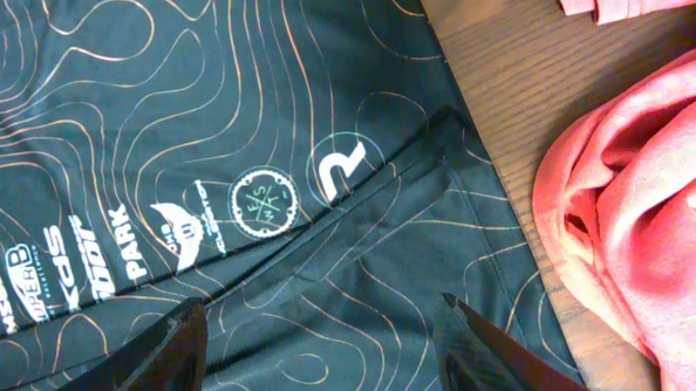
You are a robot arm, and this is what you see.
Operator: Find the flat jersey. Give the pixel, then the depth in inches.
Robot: <240, 95>, 9 inches
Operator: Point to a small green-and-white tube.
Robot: not in this picture
